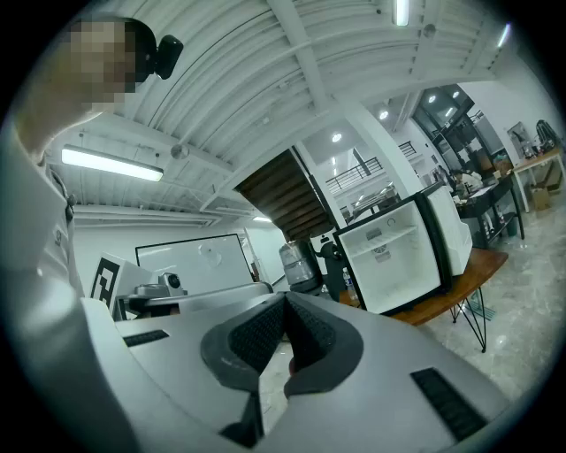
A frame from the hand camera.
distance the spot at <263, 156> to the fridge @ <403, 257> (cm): 200
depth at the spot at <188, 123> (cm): 107
